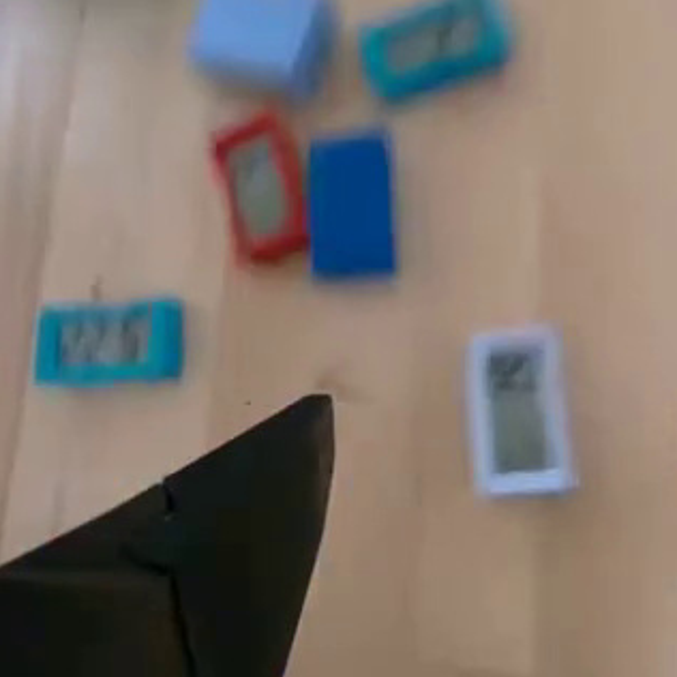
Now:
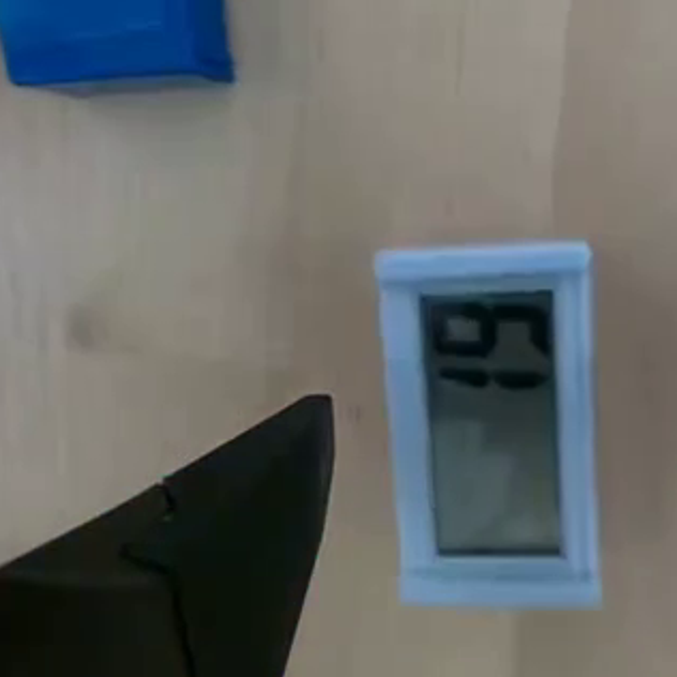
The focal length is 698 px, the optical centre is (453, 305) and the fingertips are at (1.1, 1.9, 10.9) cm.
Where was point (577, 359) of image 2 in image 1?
[552, 377]
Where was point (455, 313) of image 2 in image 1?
[501, 356]
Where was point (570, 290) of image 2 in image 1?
[548, 347]
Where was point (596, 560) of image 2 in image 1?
[566, 472]
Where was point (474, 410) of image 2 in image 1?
[508, 401]
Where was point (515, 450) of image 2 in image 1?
[525, 420]
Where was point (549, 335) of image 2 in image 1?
[537, 367]
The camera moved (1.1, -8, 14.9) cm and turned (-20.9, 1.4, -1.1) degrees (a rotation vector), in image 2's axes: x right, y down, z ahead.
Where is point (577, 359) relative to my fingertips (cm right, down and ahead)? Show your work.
Match in image 1: (552, 377)
Lens distortion: small
Without the rotation = (552, 377) rotated by (20.9, -1.4, 1.1) degrees = (538, 120)
Shift in y = 120 - 359 = -239 px
Pixels from centre = 120 - 305 = -185 px
Depth = (focal length * move down - pixels from centre * move ahead) / shift = (698 * (-8) - (-185) * 14.9) / (-239) = (-5584 - (-2756.5)) / (-239) = -2827.5 / (-239) = 11.8 cm
Right of the camera = (x - centre x) * depth / focal length = (577 - 453) * 11.8 / 698 = 2.1 cm
Down from the camera = (y - centre y) * depth / focal length = (359 - 305) * 11.8 / 698 = 0.9 cm
From the fingertips = (right, down, depth) - fingertips = (2.1, 0.9, 11.8) - (1.1, 1.9, 10.9) = (1.0, -1.0, 0.9) cm
Is that point where the fingertips would close? maybe
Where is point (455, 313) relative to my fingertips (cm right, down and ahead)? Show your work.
Match in image 1: (501, 356)
Lens distortion: small
Without the rotation = (501, 356) rotated by (20.9, -1.4, 1.1) degrees = (487, 96)
Shift in y = 96 - 313 = -217 px
Pixels from centre = 96 - 305 = -209 px
Depth = (focal length * move down - pixels from centre * move ahead) / shift = (698 * (-8) - (-209) * 14.9) / (-217) = (-5584 - (-3114.1)) / (-217) = -2469.9 / (-217) = 11.4 cm
Right of the camera = (x - centre x) * depth / focal length = (455 - 453) * 11.4 / 698 = 0.0 cm
Down from the camera = (y - centre y) * depth / focal length = (313 - 305) * 11.4 / 698 = 0.1 cm
From the fingertips = (right, down, depth) - fingertips = (0.0, 0.1, 11.4) - (1.1, 1.9, 10.9) = (-1.1, -1.8, 0.5) cm
Is that point where the fingertips would close? maybe
